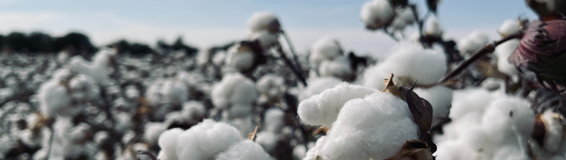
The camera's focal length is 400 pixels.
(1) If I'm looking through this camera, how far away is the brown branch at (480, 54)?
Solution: 9.1 inches
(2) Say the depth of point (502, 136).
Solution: 9.5 inches
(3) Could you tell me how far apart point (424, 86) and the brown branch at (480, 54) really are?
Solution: 1.4 inches
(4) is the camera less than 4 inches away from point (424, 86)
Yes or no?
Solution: no
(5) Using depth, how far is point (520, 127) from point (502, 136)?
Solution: 0.5 inches
